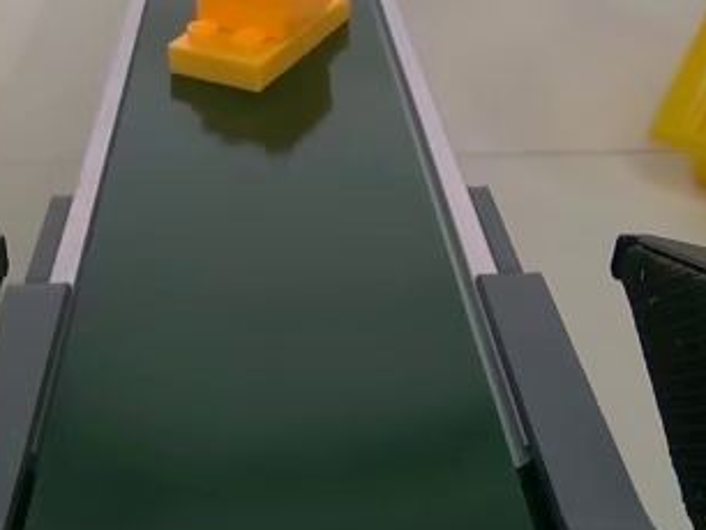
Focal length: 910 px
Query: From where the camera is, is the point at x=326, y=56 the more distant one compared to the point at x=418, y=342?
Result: yes
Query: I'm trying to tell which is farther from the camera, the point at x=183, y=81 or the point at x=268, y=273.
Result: the point at x=183, y=81
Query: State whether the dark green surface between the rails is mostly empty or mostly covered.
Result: Mostly empty
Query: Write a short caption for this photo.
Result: Toy brick on a conveyor-like track
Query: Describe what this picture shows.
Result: A yellow-orange toy brick piece sits at the far end of a glossy dark green strip with light rails and grey side pieces, on a pale surface with a yellow object at the right edge.
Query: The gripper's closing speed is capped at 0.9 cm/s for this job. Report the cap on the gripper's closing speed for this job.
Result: The gripper's closing speed is capped at 0.9 cm/s.
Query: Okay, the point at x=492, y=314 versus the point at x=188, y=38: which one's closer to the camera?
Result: the point at x=492, y=314
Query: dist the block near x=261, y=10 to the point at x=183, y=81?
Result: 3.0 cm
